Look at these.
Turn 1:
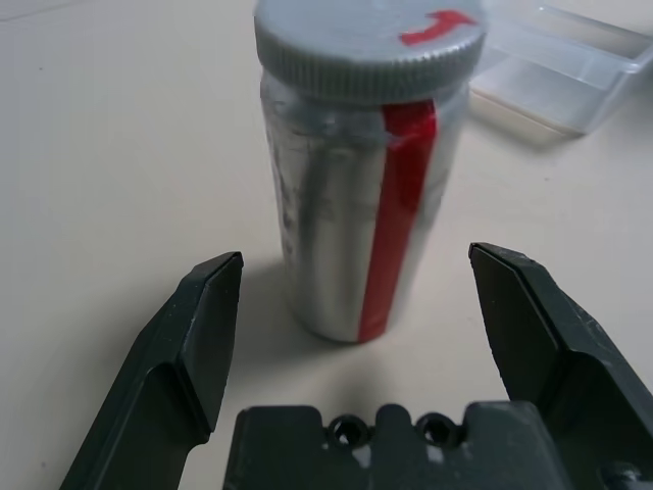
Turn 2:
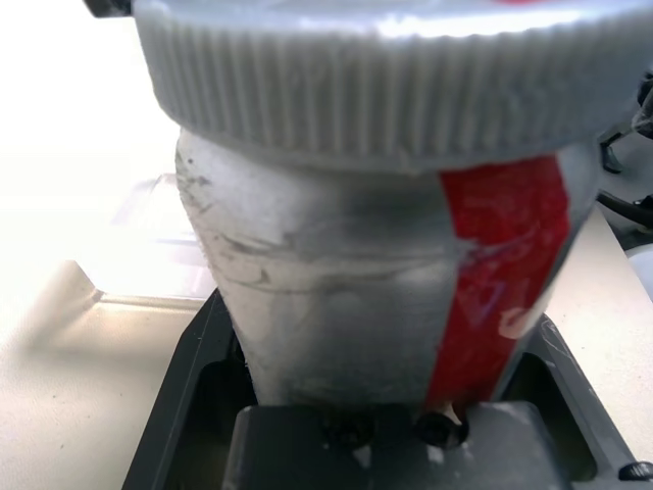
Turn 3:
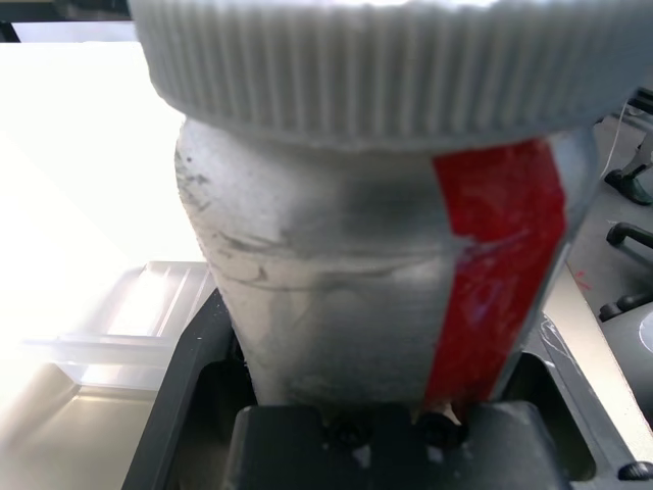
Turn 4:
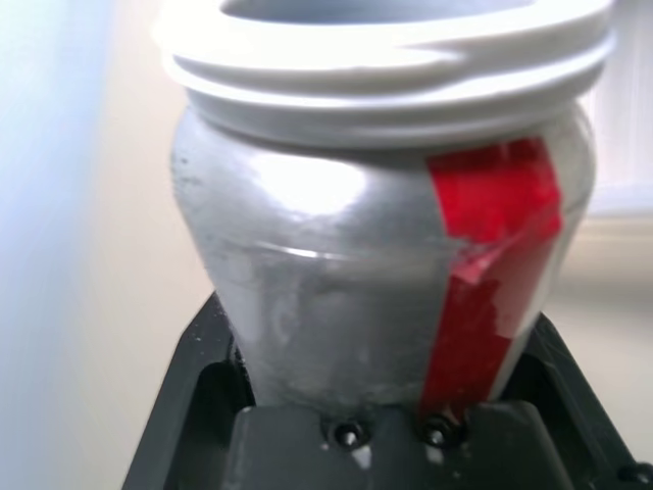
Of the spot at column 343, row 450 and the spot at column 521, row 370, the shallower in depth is the spot at column 343, row 450.
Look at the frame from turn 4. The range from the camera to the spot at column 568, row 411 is 3 inches.
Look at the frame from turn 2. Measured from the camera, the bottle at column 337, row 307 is 2 inches away.
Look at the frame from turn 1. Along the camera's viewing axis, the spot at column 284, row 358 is 6 inches out.
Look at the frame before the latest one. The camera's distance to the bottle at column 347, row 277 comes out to 2 inches.
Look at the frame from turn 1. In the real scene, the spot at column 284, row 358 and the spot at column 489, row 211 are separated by 5 inches, point to point.
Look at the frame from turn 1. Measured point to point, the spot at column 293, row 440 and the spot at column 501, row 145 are 9 inches apart.
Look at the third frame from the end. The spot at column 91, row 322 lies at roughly 7 inches from the camera.
